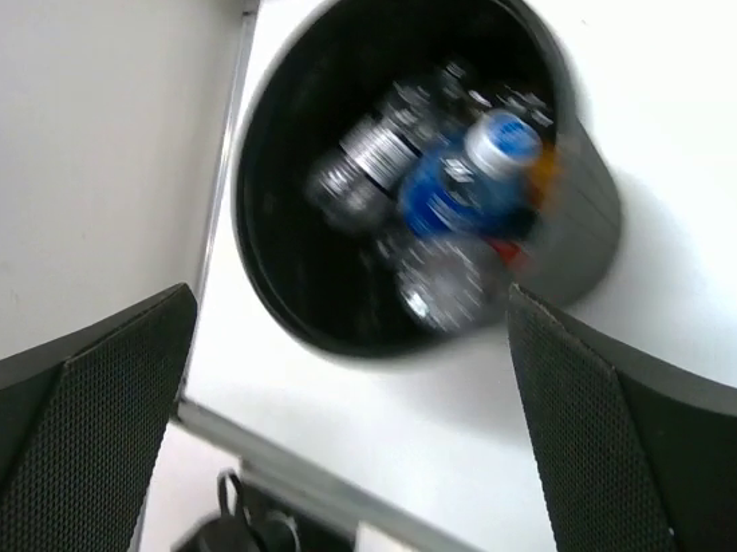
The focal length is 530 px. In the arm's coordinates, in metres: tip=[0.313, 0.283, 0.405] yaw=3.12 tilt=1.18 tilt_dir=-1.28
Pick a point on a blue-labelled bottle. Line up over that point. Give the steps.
Blue-labelled bottle: at (465, 186)
Where the gripper would land: (631, 328)
Error right in the picture: about -0.045 m
Error up in the picture: about 0.081 m
Picture right, in the arm's axes = (cos(yaw), sin(yaw)) = (cos(3.12), sin(3.12)) = (-1.000, 0.022)
Picture up, in the arm's axes = (-sin(yaw), cos(yaw)) = (-0.022, -1.000)
Move = error right * picture right + error up * picture up = -0.045 * (-1.000, 0.022) + 0.081 * (-0.022, -1.000) = (0.043, -0.082) m
Goal = tip + move = (0.313, 0.283) + (0.043, -0.082) = (0.356, 0.201) m
Length of the move = sqrt(0.043^2 + (-0.082)^2) = 0.093 m
Lined up before moving (within 0.02 m)? 0.093 >= 0.02, so no
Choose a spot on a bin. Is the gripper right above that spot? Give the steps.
Bin: at (322, 283)
Where the gripper would land: (631, 328)
Error right in the picture: about -0.167 m
Error up in the picture: about 0.030 m
Picture right, in the arm's axes = (cos(yaw), sin(yaw)) = (cos(3.12), sin(3.12)) = (-1.000, 0.022)
Picture up, in the arm's axes = (-sin(yaw), cos(yaw)) = (-0.022, -1.000)
Move = error right * picture right + error up * picture up = -0.167 * (-1.000, 0.022) + 0.030 * (-0.022, -1.000) = (0.166, -0.034) m
Goal = tip + move = (0.313, 0.283) + (0.166, -0.034) = (0.479, 0.249) m
Length of the move = sqrt(0.166^2 + (-0.034)^2) = 0.169 m
Lined up (within 0.02 m)? 0.169 >= 0.02, so no
